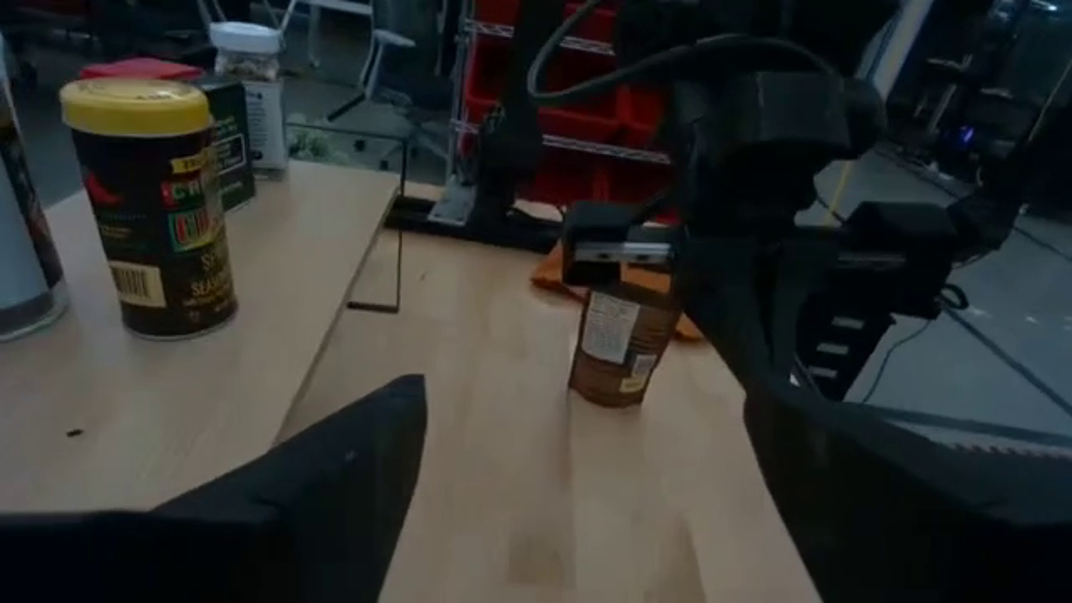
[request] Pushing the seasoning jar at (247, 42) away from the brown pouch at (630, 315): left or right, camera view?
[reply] left
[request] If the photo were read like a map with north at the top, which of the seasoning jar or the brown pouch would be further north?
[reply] the seasoning jar
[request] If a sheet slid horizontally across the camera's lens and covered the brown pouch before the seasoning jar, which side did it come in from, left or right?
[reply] right
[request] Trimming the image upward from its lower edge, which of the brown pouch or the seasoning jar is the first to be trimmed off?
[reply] the brown pouch
